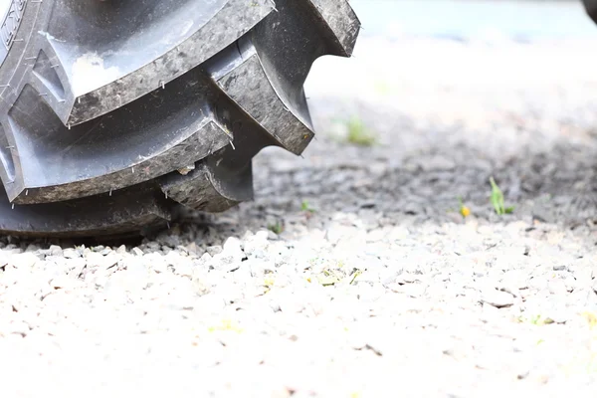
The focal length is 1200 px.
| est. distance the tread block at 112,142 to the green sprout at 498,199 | 1.9 ft |
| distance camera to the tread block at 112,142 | 3.9 ft |
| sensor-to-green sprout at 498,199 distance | 5.2 ft |
